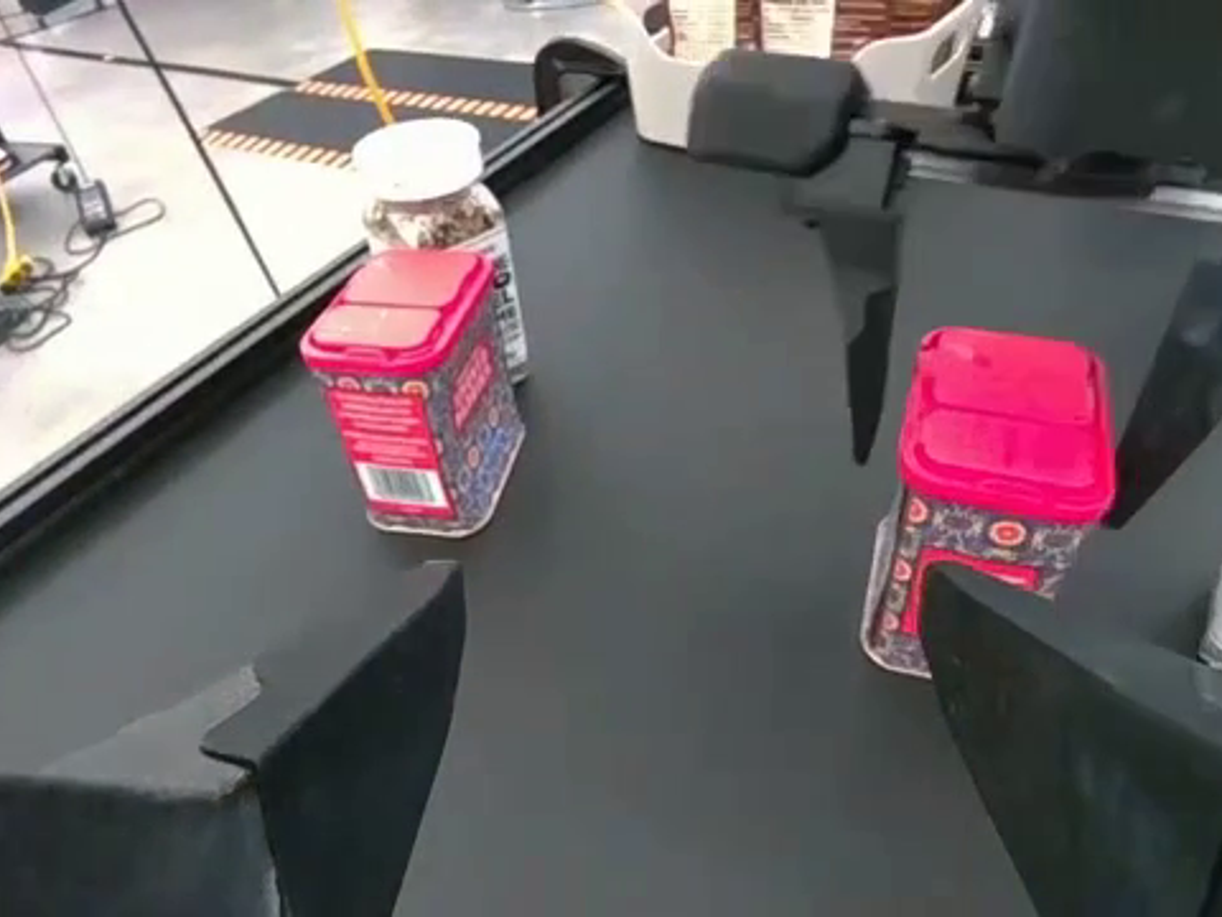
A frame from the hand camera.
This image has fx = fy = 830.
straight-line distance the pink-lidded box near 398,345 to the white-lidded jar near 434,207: 7.4cm.
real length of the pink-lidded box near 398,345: 9.9cm.
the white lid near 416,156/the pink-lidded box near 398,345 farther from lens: The white lid.
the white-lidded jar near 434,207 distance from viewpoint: 29.5cm.
